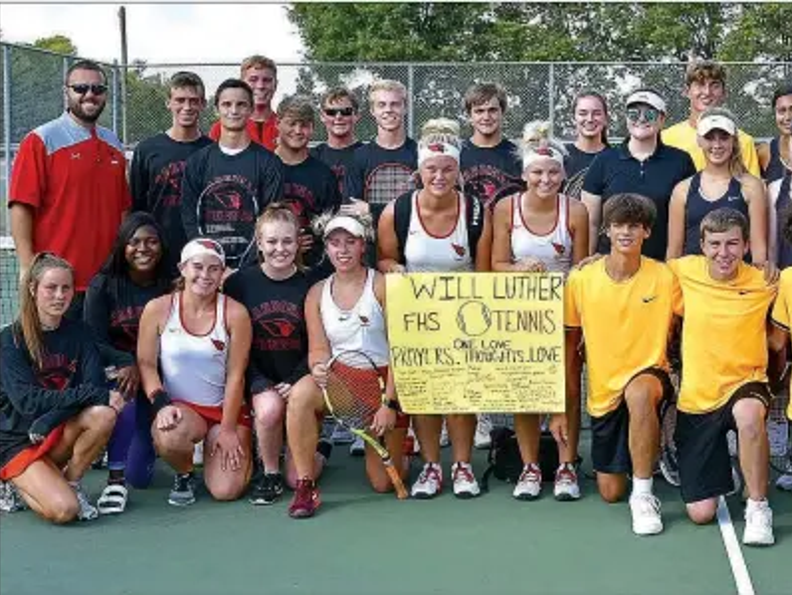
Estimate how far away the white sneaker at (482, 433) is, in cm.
684.8
